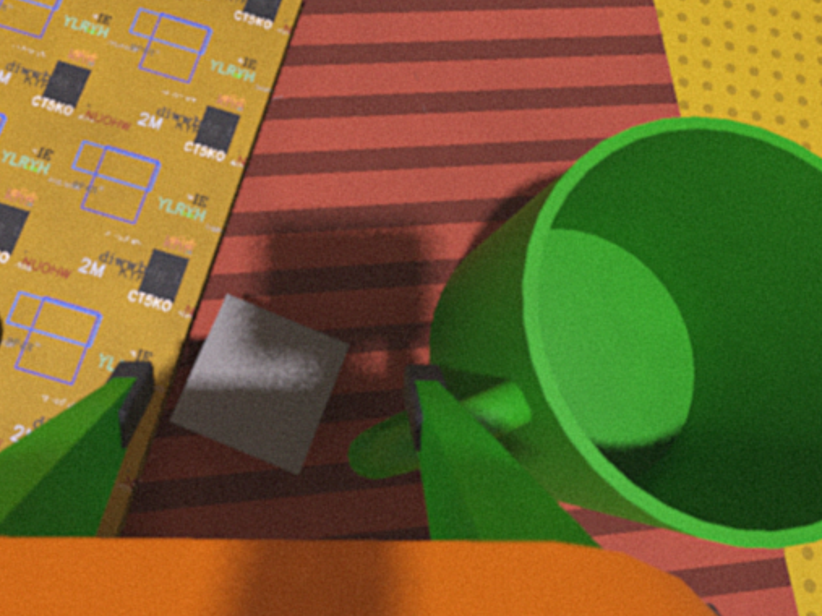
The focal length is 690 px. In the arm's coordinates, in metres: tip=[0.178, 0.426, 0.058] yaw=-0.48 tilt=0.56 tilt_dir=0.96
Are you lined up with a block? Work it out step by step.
Block: pixel (260, 385)
Going straight down, the gripper lands at: (277, 387)
Offset right in the image: about -0.004 m
Offset up in the image: about 0.000 m
Image right, in the arm's axes = (cos(yaw), sin(yaw)) = (cos(-0.48), sin(-0.48)) = (0.887, -0.462)
Image up, in the arm's axes = (-sin(yaw), cos(yaw)) = (0.462, 0.887)
Move = offset right * image right + offset up * image up = -0.004 * (0.887, -0.462) + 0.000 * (0.462, 0.887) = (-0.004, 0.002) m
Target = tip + move = (0.178, 0.426) + (-0.004, 0.002) = (0.174, 0.428) m
Length of the move = sqrt((-0.004)^2 + 0.002^2) = 0.004 m
Lined up (within 0.02 m)? 0.004 < 0.02, so yes
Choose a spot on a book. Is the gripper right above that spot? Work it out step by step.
Book: pixel (20, 185)
Going straight down, the gripper lands at: (277, 387)
Offset right in the image: about -0.080 m
Offset up in the image: about 0.061 m
Image right, in the arm's axes = (cos(yaw), sin(yaw)) = (cos(-0.48), sin(-0.48)) = (0.887, -0.462)
Image up, in the arm's axes = (-sin(yaw), cos(yaw)) = (0.462, 0.887)
Move = offset right * image right + offset up * image up = -0.080 * (0.887, -0.462) + 0.061 * (0.462, 0.887) = (-0.043, 0.091) m
Target = tip + move = (0.178, 0.426) + (-0.043, 0.091) = (0.135, 0.517) m
Length of the move = sqrt((-0.043)^2 + 0.091^2) = 0.101 m
Lined up (within 0.02 m)? 0.101 >= 0.02, so no
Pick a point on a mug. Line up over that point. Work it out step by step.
Mug: pixel (688, 339)
Going straight down, the gripper lands at: (277, 387)
Offset right in the image: about 0.133 m
Offset up in the image: about 0.019 m
Image right, in the arm's axes = (cos(yaw), sin(yaw)) = (cos(-0.48), sin(-0.48)) = (0.887, -0.462)
Image up, in the arm's axes = (-sin(yaw), cos(yaw)) = (0.462, 0.887)
Move = offset right * image right + offset up * image up = 0.133 * (0.887, -0.462) + 0.019 * (0.462, 0.887) = (0.127, -0.045) m
Target = tip + move = (0.178, 0.426) + (0.127, -0.045) = (0.305, 0.381) m
Length of the move = sqrt(0.127^2 + (-0.045)^2) = 0.135 m
Already lined up (within 0.02 m)? 0.135 >= 0.02, so no
